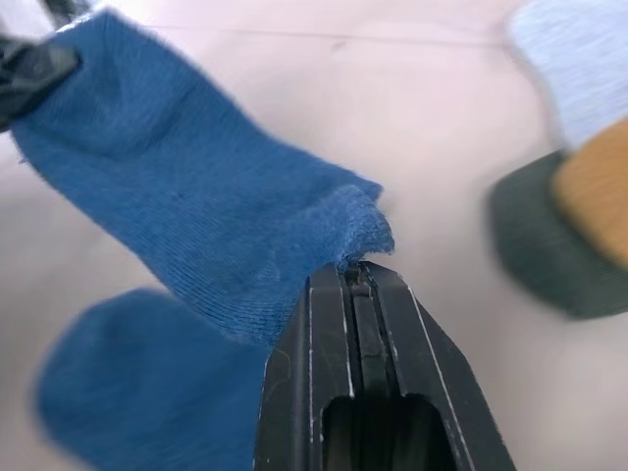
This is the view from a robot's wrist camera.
Quick one: depth of pixel (115, 43), in meters? Just the number. 0.148
What's the camera depth reading for pixel (523, 153), in meters? Just the number. 0.192
From this vantage point, how far off is pixel (601, 253), in meters? Just the number. 0.142
camera to pixel (550, 302) distance pls
Measure in meters. Just the number. 0.147
I'd like the distance from the camera to pixel (581, 336). Measure in meters. Just the number. 0.138
camera to pixel (283, 208) distance pls
Measure in meters. Just the number. 0.141
Can you tell how far pixel (586, 196) is from the camera, in meters? Just the number. 0.151
